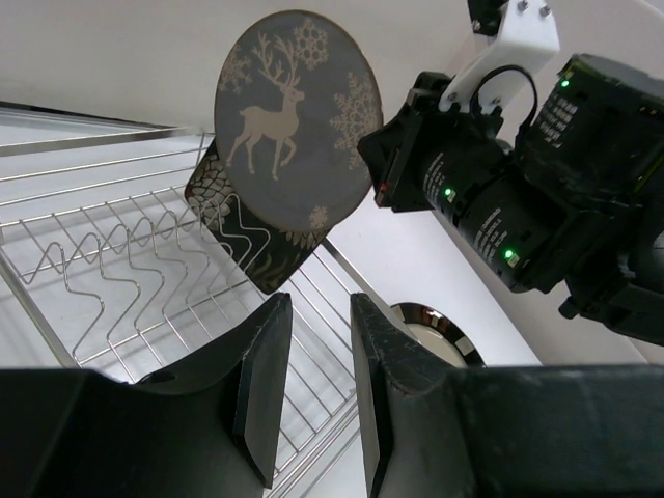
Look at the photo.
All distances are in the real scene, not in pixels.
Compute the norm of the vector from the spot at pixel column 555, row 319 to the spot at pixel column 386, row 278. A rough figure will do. The vector from the spot at pixel column 555, row 319 to the spot at pixel column 386, row 278 has a length of 37 centimetres.
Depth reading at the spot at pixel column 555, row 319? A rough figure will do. The estimated depth of the spot at pixel column 555, row 319 from the camera is 80 centimetres.
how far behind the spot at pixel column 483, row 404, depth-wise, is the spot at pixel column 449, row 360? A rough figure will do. Behind the spot at pixel column 483, row 404, at a greater camera distance, sits the spot at pixel column 449, row 360, by 60 centimetres.
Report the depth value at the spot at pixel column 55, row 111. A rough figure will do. The spot at pixel column 55, row 111 has a depth from the camera of 56 centimetres.
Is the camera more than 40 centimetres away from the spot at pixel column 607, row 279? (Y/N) N.
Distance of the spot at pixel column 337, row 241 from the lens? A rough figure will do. The spot at pixel column 337, row 241 has a depth from the camera of 70 centimetres.
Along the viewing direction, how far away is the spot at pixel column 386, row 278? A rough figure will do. The spot at pixel column 386, row 278 has a depth from the camera of 70 centimetres.
